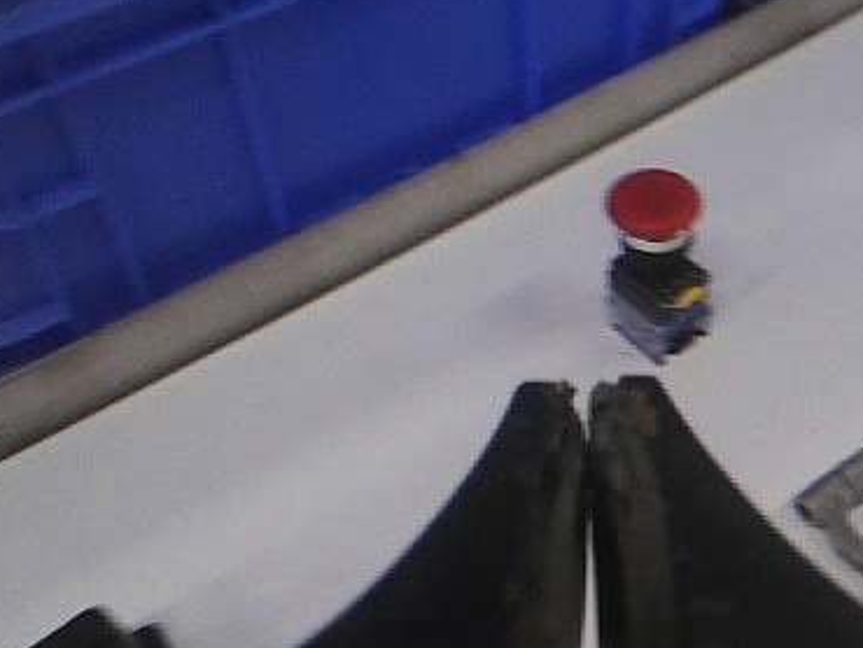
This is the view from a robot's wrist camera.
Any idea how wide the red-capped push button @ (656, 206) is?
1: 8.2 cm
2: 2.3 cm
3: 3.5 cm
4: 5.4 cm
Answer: 3
